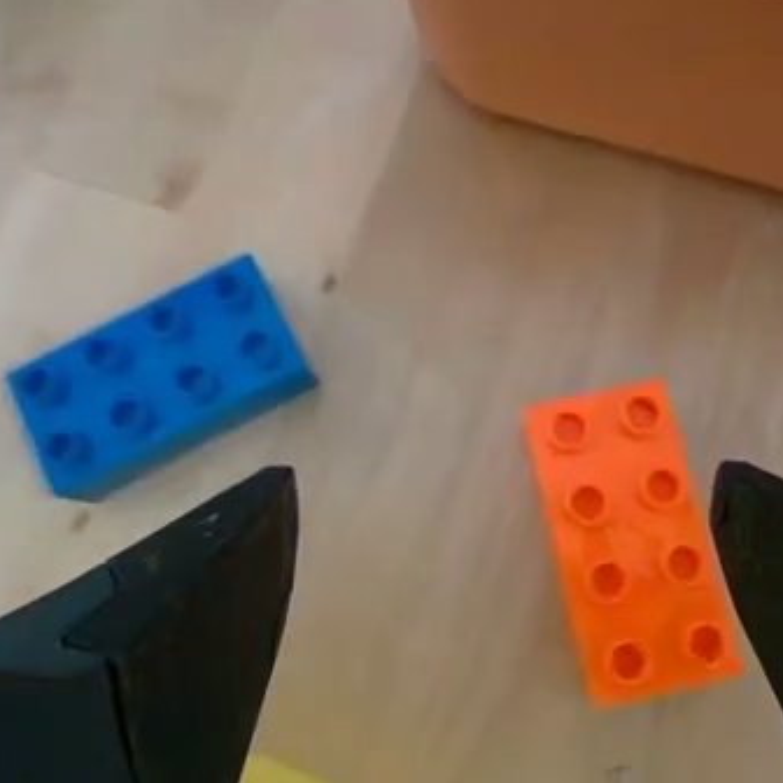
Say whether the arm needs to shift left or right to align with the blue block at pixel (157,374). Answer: left
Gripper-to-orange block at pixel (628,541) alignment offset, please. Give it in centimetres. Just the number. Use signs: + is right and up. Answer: [+3.0, -3.1]
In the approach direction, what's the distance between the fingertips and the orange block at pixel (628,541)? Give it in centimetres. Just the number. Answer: 4.0
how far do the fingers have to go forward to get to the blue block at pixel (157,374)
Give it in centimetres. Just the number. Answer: 6.3
